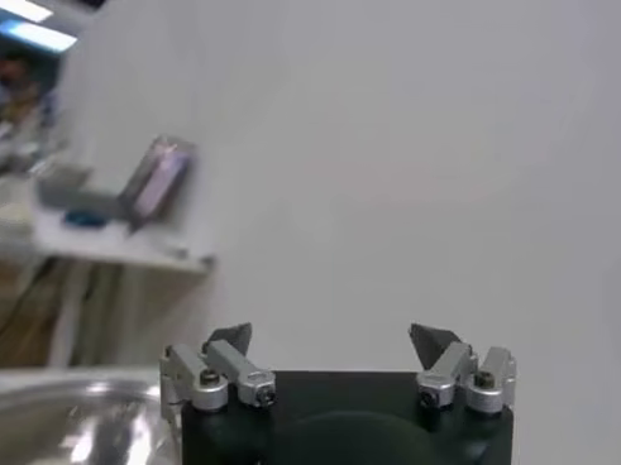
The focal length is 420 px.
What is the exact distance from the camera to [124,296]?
4.667 feet

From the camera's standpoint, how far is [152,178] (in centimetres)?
120.7

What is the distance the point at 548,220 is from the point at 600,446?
0.200 meters

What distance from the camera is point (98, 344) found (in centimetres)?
152.8

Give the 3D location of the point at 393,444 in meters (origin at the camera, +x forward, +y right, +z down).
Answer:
(0.123, 0.025, 0.063)

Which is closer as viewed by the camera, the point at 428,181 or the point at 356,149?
the point at 428,181

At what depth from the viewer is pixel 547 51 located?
44.1 centimetres

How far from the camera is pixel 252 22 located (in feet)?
3.307

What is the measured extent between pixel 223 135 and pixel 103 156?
893 millimetres

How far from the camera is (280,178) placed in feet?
2.610

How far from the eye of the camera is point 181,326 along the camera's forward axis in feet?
3.372

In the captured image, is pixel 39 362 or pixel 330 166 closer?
pixel 330 166

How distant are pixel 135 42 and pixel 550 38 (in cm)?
157.3

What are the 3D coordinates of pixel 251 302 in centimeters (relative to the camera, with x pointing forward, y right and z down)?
(80.3, -11.5, 13.6)

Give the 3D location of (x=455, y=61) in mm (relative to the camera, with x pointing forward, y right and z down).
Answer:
(535, 189, -222)

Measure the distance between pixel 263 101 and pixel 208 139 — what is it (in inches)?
9.98

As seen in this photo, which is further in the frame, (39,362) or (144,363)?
(39,362)

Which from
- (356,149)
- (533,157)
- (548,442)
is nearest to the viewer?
(548,442)

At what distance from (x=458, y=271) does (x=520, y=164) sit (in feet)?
0.434

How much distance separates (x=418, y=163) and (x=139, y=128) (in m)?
1.192

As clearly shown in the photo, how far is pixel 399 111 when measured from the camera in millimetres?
592

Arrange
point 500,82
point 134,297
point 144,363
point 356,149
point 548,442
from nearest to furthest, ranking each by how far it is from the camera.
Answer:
point 548,442 < point 500,82 < point 356,149 < point 144,363 < point 134,297

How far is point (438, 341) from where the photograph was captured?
0.192 metres
